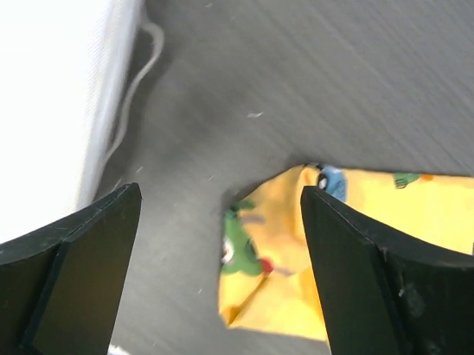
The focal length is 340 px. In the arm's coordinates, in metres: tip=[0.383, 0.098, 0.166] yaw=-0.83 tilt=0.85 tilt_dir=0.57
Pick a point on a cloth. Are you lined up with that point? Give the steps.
Cloth: at (268, 292)
Spot straight below the gripper: (188, 164)
Offset right in the image ≈ 0.068 m
Offset up in the image ≈ -0.112 m
Image right, in the arm's axes = (cos(yaw), sin(yaw)) = (cos(-0.83), sin(-0.83)) = (0.675, -0.738)
Image up, in the arm's axes = (-sin(yaw), cos(yaw)) = (0.738, 0.675)
Move = offset right × image right + offset up × image up = 0.068 × (0.675, -0.738) + (-0.112) × (0.738, 0.675) = (-0.037, -0.126) m
Goal = tip + move = (0.383, 0.098) + (-0.037, -0.126) = (0.346, -0.028) m
Length of the move = √((-0.037)² + (-0.126)²) = 0.131 m
Lined up (within 0.02 m)? 0.131 ≥ 0.02, so no
